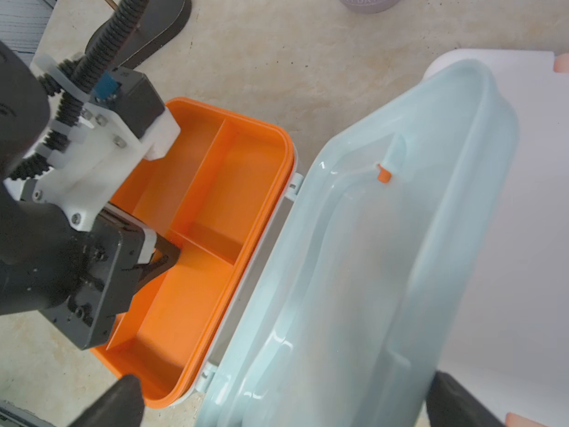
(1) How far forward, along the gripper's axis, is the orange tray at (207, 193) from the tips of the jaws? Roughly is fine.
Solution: ~19 cm
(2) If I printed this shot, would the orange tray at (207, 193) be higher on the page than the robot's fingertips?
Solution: Yes
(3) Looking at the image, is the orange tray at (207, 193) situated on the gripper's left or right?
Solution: Left
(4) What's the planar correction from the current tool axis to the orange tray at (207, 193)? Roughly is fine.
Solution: Left by 7 cm and down by 3 cm
